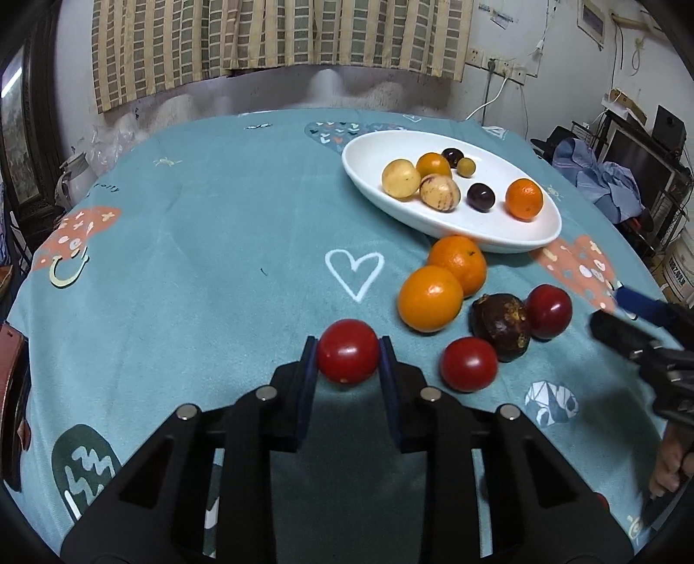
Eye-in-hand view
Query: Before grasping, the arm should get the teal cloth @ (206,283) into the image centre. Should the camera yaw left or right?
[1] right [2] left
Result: [2] left
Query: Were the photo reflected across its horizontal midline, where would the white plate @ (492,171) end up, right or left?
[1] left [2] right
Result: [2] right
